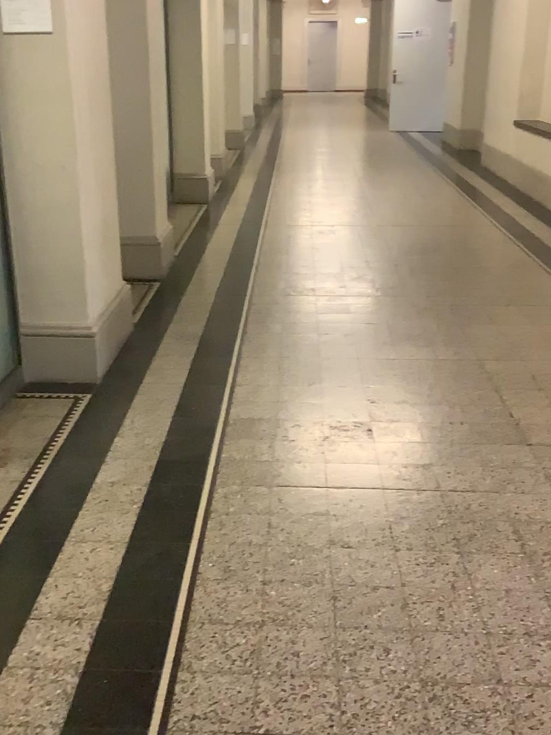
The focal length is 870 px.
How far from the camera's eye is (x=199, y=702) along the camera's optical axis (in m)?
2.07

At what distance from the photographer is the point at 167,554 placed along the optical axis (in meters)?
2.68

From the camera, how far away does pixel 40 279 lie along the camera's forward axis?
3.97 metres

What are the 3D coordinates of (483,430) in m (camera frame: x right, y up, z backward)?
(0.85, -0.26, -3.58)

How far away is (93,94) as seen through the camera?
3828 millimetres

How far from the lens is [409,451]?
11.1 ft

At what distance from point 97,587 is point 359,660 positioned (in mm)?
792

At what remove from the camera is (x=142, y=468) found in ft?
10.6

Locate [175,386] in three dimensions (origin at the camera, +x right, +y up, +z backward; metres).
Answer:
(-0.46, -0.09, -4.00)

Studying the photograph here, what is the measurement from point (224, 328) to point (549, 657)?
113 inches

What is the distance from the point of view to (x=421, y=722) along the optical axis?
2.02 metres

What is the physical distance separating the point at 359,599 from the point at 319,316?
8.76ft

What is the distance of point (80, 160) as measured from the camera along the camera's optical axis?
383cm

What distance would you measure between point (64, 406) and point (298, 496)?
1.28 meters

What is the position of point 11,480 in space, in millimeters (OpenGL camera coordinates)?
(-952, -407, -3111)

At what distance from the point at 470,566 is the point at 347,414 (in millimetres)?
1175

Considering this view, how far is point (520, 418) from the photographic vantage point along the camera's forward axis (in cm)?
370
